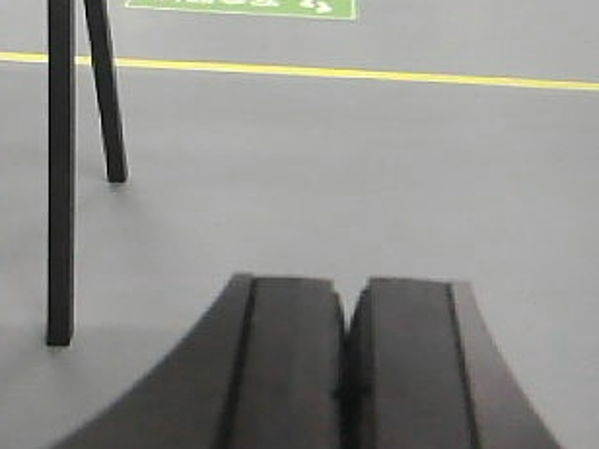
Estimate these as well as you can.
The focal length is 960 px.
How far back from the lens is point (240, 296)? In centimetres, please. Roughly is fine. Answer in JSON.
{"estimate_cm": 11}

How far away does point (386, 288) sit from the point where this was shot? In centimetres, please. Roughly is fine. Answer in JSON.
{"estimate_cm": 11}

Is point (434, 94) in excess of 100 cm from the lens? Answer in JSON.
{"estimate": true}

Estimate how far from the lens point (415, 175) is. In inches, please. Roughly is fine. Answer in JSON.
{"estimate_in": 84}

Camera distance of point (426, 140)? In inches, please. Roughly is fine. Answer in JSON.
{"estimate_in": 90}

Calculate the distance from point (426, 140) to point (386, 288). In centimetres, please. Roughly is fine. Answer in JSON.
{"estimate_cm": 221}

